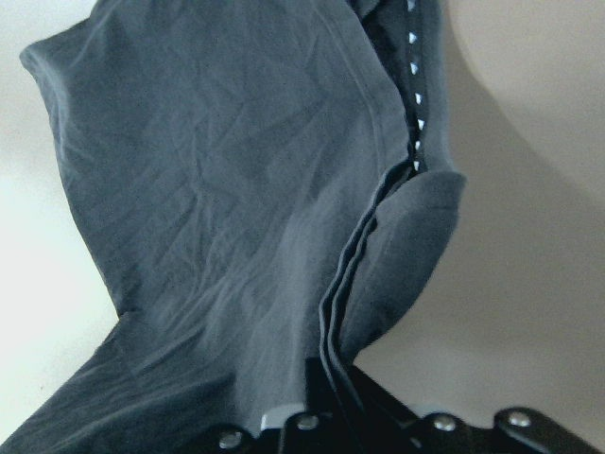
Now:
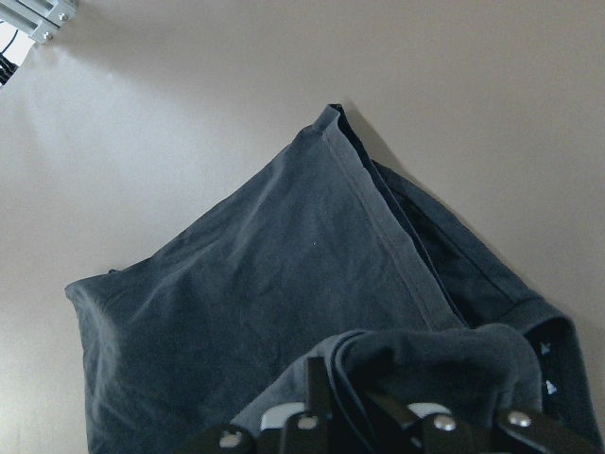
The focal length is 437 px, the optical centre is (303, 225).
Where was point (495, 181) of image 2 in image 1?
out of view
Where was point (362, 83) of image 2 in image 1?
out of view
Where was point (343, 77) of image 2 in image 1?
out of view
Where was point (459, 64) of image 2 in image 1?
out of view
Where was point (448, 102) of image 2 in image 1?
out of view
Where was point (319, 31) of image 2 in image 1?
out of view
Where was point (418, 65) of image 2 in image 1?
out of view
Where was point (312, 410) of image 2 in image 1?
on the gripper
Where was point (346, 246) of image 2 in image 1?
out of view
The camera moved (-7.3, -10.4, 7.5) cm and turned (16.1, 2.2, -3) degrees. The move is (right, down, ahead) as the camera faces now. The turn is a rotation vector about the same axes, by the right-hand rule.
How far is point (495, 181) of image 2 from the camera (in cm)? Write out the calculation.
Match in image 1: out of view, so can't triangulate
Estimated depth ≈ 26.7 cm
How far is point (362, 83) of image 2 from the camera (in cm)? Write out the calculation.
Match in image 1: out of view, so can't triangulate
Estimated depth ≈ 33.8 cm
